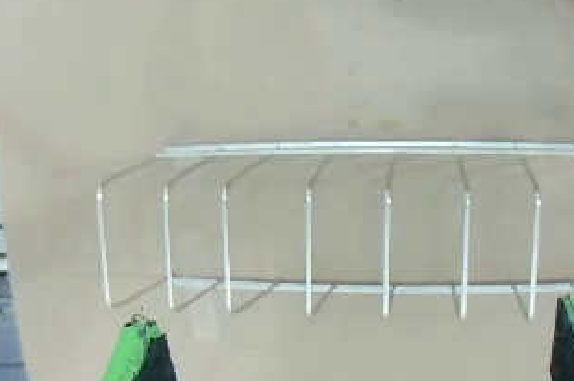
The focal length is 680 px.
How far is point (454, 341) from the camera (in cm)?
42.5
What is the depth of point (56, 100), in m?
0.424
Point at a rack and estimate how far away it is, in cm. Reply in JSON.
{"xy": [471, 224], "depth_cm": 41.3}
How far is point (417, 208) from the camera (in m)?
0.414
